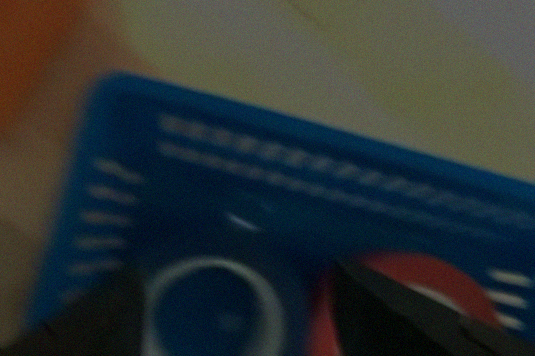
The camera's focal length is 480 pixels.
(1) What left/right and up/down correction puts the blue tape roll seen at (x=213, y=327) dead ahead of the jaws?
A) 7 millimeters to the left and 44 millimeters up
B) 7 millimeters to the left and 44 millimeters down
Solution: B
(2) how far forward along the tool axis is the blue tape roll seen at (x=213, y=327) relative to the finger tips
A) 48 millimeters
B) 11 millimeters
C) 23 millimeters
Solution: A
